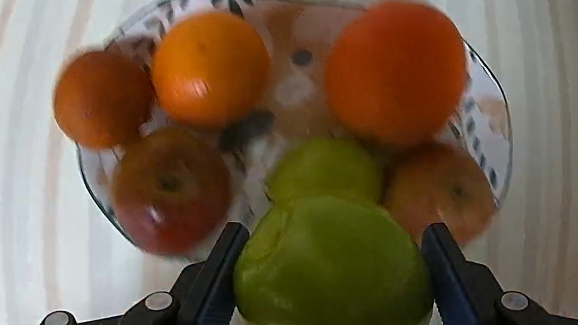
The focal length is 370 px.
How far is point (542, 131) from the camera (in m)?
0.279
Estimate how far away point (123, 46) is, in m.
0.192
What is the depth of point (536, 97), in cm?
28.2
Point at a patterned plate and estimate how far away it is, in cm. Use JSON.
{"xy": [501, 116], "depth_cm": 23.8}
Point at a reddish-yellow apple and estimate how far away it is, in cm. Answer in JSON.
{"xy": [442, 190], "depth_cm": 17.5}
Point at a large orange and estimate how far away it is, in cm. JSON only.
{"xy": [394, 70], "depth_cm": 17.0}
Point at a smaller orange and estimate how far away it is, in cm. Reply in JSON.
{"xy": [208, 67], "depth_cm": 17.0}
